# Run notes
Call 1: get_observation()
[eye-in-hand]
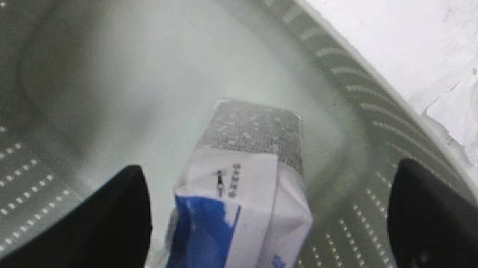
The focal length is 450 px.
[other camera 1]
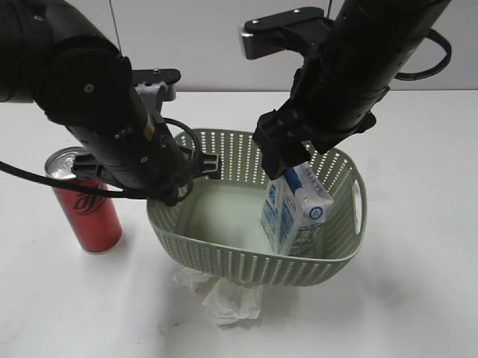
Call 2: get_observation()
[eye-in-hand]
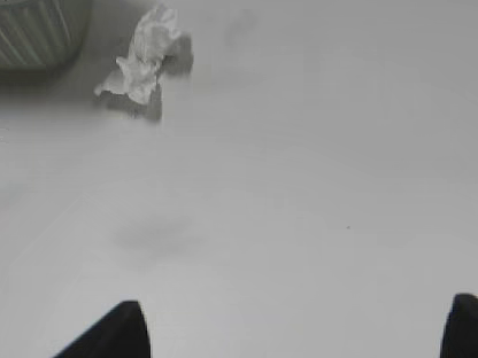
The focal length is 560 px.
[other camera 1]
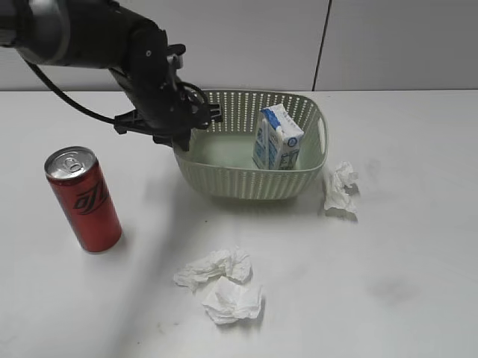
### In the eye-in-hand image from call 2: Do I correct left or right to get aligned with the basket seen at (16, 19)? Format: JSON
{"result": "left"}

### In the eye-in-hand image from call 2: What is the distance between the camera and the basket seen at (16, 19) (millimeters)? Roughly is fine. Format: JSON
{"result_mm": 388}

